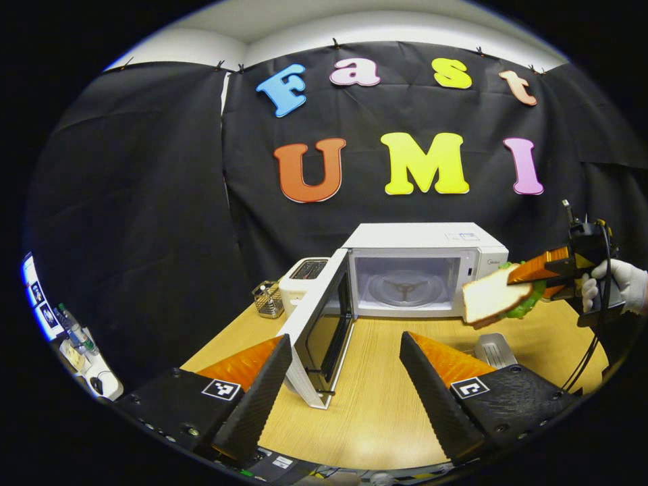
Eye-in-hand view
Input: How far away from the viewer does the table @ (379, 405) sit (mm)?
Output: The camera is 284mm from the table @ (379, 405).
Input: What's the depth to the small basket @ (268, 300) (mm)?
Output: Around 603mm.
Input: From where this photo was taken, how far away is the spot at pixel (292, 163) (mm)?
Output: About 837mm.
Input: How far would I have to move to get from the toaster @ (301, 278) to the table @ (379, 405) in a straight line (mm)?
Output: My estimate is 390mm.
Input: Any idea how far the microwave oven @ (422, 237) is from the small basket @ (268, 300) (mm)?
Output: I get 476mm.
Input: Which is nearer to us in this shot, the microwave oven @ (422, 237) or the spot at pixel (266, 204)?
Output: the microwave oven @ (422, 237)
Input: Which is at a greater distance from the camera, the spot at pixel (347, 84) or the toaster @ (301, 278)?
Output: The spot at pixel (347, 84), it's more distant.
